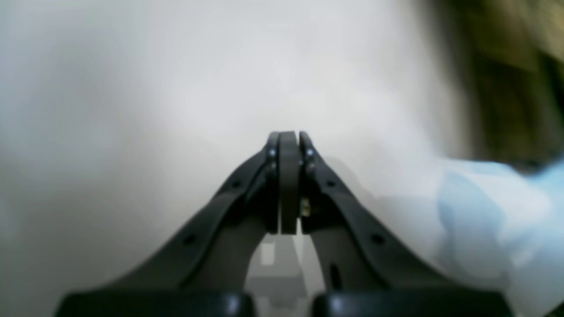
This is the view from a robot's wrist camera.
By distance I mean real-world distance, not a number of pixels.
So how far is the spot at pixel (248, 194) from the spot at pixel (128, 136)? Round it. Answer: Approximately 12 cm.
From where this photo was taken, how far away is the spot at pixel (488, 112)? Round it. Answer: Its depth is about 14 cm.
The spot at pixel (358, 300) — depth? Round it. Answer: It's 4 cm away.
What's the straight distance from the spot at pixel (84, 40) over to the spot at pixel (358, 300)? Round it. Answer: It comes to 22 cm.
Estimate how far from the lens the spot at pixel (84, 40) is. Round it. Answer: Somewhere near 16 cm.
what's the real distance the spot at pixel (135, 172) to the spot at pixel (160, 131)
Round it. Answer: Close to 3 cm.
